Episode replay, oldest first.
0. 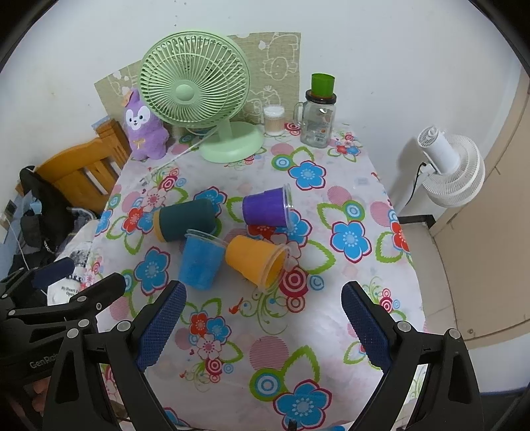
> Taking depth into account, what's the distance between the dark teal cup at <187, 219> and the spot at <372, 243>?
Around 34.2 centimetres
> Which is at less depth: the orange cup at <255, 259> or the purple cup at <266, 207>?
The orange cup
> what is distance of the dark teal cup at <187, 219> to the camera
Around 34.1 centimetres
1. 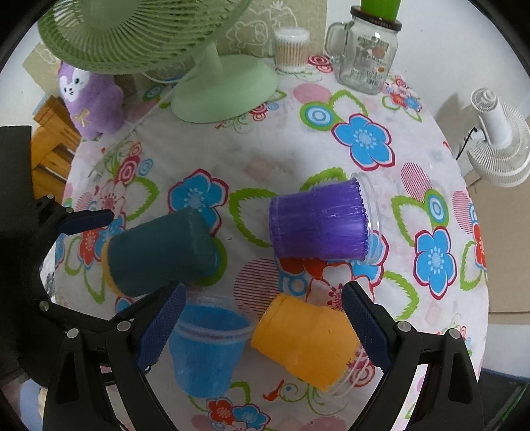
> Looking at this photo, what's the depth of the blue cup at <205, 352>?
Around 11.6 centimetres
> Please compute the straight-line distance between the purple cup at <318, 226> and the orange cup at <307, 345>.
Around 8.5 centimetres
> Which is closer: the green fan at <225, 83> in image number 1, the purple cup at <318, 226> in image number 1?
The purple cup
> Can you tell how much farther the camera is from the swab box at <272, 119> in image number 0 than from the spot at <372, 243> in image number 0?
Around 13.7 centimetres
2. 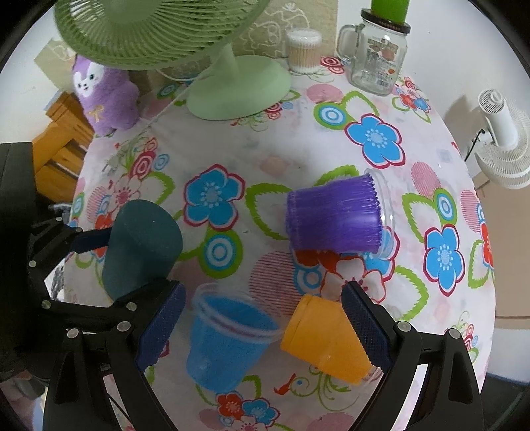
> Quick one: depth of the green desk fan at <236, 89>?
Around 25.0 centimetres
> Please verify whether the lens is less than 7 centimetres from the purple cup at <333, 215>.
Nope
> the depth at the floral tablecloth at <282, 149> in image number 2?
Around 23.3 centimetres
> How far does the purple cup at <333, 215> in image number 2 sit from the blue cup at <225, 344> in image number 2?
Around 12.0 centimetres
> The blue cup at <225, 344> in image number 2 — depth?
Around 12.1 centimetres
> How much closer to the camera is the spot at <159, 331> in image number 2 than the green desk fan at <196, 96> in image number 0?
21.0 centimetres
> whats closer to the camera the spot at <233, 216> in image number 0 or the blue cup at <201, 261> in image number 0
The blue cup at <201, 261> in image number 0
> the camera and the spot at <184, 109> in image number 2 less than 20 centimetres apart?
Nope
